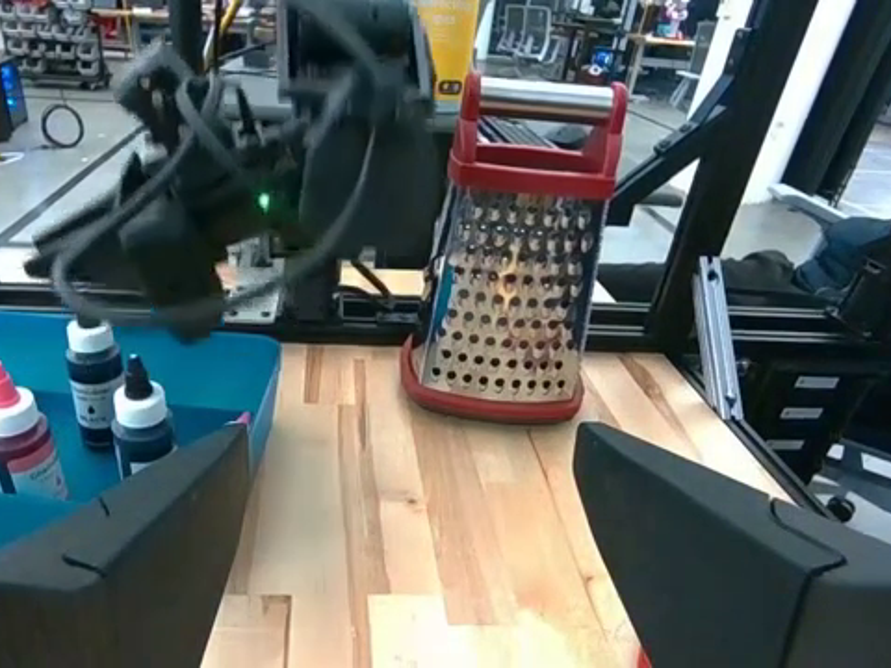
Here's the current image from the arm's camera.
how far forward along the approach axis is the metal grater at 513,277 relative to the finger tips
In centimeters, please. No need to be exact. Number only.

33

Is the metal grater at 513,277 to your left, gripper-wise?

no

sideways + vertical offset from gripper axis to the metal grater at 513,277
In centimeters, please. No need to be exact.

right by 10; down by 5

